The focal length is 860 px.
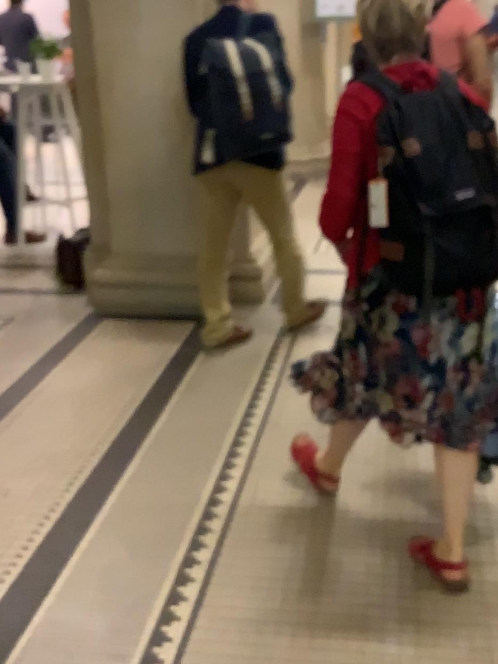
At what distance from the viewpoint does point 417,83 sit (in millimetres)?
2071

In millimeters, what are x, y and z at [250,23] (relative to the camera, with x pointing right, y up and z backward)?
(5, 1288, -3581)

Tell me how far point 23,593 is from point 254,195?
81.0 inches

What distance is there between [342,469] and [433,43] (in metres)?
1.72

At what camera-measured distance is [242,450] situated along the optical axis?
3109mm

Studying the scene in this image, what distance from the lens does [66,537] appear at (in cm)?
262

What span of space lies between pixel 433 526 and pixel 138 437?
1175mm

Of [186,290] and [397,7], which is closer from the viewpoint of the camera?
[397,7]

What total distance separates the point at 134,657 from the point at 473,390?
3.53 feet

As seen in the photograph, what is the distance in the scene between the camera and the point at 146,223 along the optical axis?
4.51 metres

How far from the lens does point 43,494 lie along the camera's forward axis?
2866mm

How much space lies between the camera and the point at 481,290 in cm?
201

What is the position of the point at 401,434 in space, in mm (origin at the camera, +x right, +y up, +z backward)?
(405, -271, -2275)

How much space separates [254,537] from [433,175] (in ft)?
4.02

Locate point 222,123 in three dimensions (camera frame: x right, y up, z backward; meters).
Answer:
(-0.11, 0.88, -3.62)

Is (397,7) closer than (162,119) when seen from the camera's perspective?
Yes

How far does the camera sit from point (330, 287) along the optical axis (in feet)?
14.7

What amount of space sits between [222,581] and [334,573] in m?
0.31

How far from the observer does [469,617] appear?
2209 millimetres

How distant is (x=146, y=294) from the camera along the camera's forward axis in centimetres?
458
